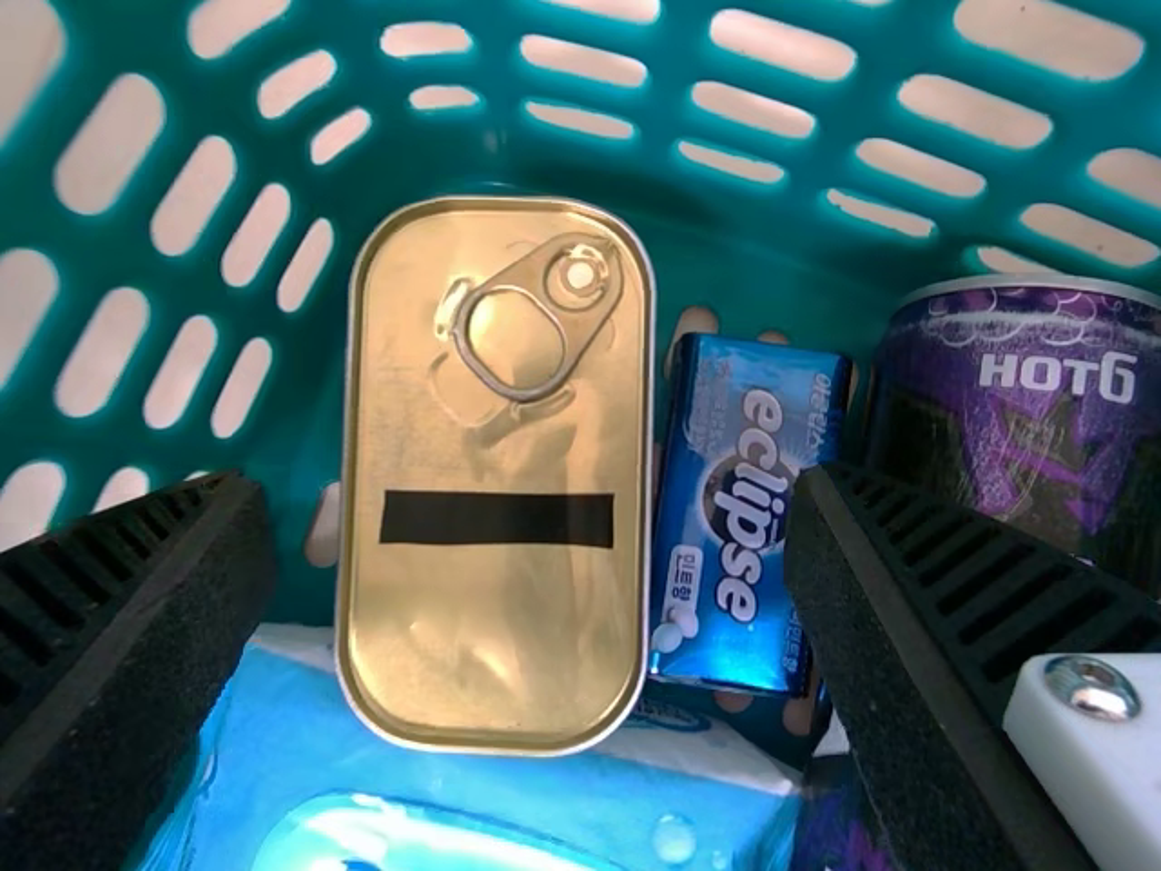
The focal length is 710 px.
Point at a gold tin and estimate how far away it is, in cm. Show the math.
Location: (488, 626)
Opposite edges: (488, 753), (503, 196)
Apparent span = sqrt((503 - 488)^2 + (753 - 196)^2) = 557 px
Physical span: about 10.2 cm
Depth = focal length * physical span / apparent span = 710 * 10.2 / 557 = 13.0 cm
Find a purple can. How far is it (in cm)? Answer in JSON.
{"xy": [1014, 411], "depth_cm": 12.7}
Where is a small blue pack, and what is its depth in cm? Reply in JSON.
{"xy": [735, 508], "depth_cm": 15.6}
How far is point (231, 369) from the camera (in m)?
0.14
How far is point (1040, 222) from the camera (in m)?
0.14
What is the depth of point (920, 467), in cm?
13.6
